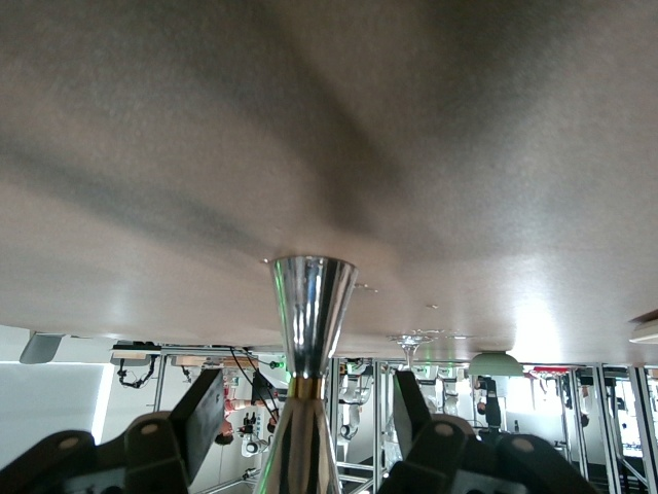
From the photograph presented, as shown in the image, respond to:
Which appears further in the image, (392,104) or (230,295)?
(230,295)

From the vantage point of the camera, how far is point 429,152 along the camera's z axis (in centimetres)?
8.4

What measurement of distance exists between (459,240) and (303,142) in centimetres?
7.9

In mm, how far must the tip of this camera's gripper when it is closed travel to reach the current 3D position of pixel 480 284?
109

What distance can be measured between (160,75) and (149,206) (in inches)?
2.49

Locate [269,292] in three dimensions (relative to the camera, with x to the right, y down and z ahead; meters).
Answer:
(-0.040, 0.026, 0.254)

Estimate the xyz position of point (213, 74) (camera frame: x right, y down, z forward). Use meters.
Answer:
(-0.019, -0.028, 0.063)

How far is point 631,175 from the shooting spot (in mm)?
90

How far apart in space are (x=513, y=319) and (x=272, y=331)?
1.052ft

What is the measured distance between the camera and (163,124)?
3.00 inches

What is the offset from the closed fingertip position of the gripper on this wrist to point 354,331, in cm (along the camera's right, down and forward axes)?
(3.9, 4.2, 35.5)

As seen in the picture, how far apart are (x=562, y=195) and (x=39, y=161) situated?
128mm

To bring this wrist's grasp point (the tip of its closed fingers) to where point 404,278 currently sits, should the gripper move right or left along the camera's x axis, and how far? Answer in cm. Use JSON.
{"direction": "right", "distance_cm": 4.7}

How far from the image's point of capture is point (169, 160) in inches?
3.55

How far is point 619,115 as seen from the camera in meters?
0.069

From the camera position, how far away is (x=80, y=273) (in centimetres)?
21.6

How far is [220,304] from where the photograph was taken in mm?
313

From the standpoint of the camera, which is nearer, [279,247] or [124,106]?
[124,106]

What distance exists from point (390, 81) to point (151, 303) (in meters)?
0.304

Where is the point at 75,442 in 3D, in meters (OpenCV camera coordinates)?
(-0.067, 0.050, 0.103)

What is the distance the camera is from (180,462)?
9.0cm

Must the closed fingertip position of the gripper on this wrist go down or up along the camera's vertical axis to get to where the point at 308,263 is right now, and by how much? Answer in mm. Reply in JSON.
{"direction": "up", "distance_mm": 57}

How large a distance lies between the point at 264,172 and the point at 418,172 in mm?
36

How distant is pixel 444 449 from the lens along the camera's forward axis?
0.103 m

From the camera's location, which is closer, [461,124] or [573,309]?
[461,124]

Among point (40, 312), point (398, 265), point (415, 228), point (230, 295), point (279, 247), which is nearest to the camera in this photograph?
point (415, 228)

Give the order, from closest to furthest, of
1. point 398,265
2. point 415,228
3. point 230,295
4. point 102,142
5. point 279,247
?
point 102,142
point 415,228
point 279,247
point 398,265
point 230,295
